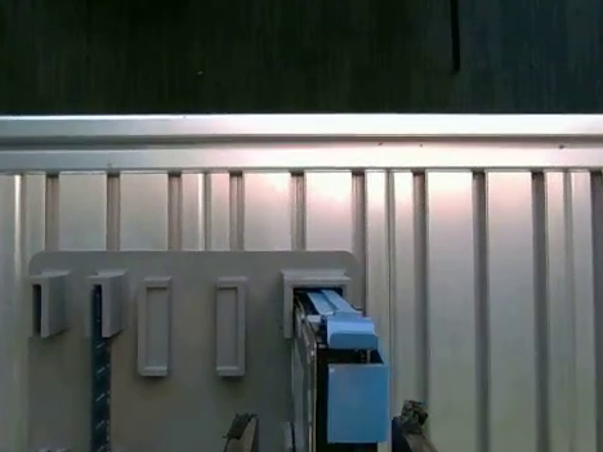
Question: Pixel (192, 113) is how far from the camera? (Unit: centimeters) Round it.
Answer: 114 centimetres

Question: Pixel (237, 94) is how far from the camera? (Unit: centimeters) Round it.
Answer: 115 centimetres

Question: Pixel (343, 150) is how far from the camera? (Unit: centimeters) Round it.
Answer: 33 centimetres

